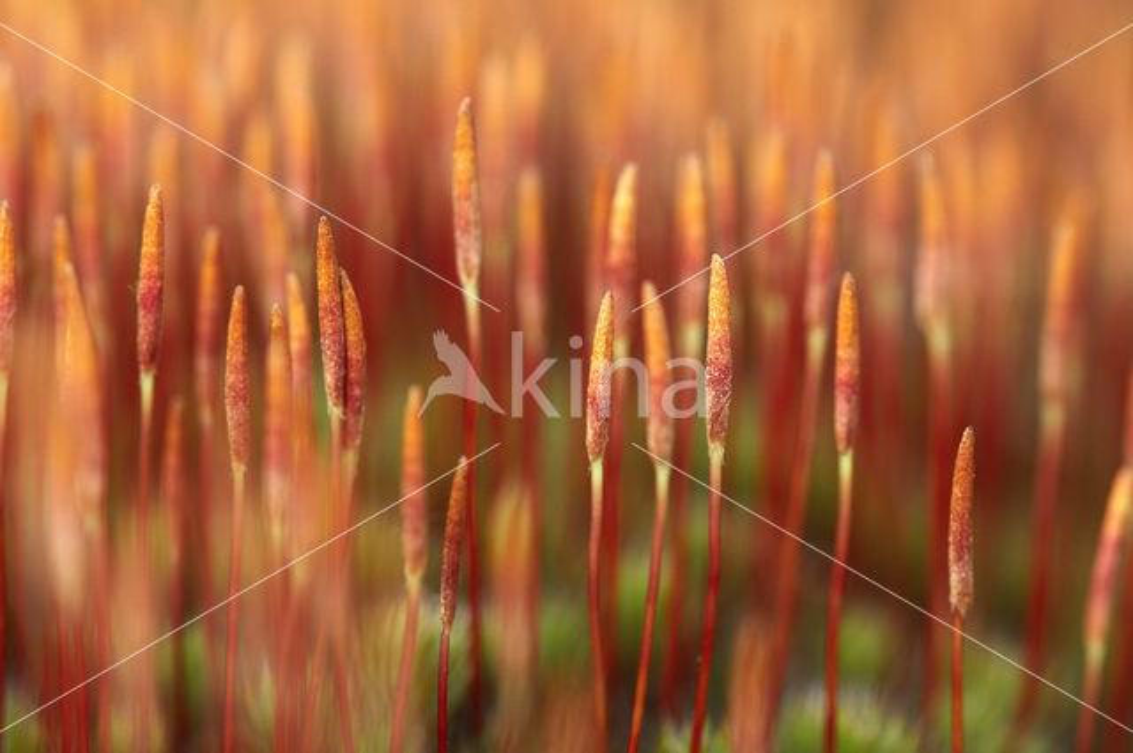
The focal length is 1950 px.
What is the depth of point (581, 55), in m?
0.078
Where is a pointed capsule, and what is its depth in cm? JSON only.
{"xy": [277, 420], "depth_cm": 4.9}
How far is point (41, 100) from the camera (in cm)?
7.0
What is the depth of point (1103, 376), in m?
0.069
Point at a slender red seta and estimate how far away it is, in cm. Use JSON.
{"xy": [468, 284], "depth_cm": 5.4}
